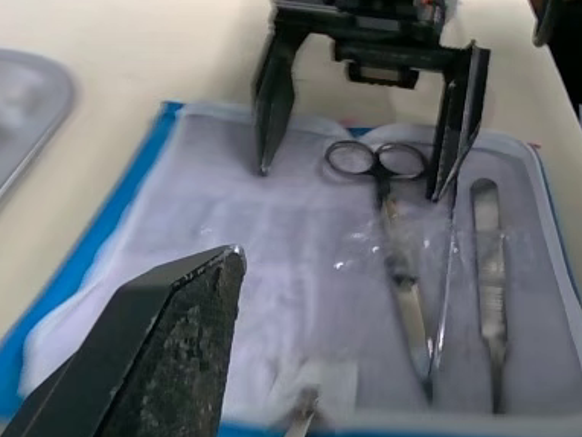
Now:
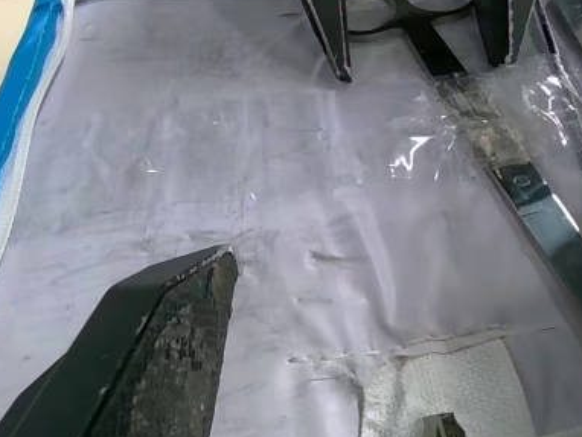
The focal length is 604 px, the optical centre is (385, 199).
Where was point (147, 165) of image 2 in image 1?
[203, 228]
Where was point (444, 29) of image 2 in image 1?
[397, 185]
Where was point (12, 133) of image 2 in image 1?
[133, 190]
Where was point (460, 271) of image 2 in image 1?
[351, 325]
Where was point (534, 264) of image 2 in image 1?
[391, 330]
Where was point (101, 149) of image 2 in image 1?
[180, 212]
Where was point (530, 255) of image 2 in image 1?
[395, 325]
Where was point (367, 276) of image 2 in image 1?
[302, 315]
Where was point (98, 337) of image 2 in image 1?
on the gripper
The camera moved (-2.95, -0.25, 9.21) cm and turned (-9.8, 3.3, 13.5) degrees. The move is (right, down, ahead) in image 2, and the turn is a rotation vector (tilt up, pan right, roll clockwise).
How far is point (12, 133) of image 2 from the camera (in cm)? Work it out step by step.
Match in image 1: (133, 190)
Lens distortion: small
With the camera's turn undone = (133, 190) rotated by (9.8, -3.3, -13.5) degrees = (82, 151)
Disparity in x = 82 - 12 = 70 px
Pixels from centre = 82 - 385 = -303 px
Depth = (focal length * move right - pixels from centre * move ahead) / disparity = (604 * (-2.95) - (-303) * 9.21) / 70 = (-1781.8 - (-2790.63)) / 70 = 1008.83 / 70 = 14.4 cm
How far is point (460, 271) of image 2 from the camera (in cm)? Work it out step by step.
Match in image 1: (351, 325)
Lens distortion: small
With the camera's turn undone = (351, 325) rotated by (9.8, -3.3, -13.5) degrees = (335, 229)
Disparity in x = 335 - 460 = -125 px
Pixels from centre = 335 - 385 = -50 px
Depth = (focal length * move right - pixels from centre * move ahead) / disparity = (604 * (-2.95) - (-50) * 9.21) / (-125) = (-1781.8 - (-460.5)) / (-125) = -1321.3 / (-125) = 10.6 cm
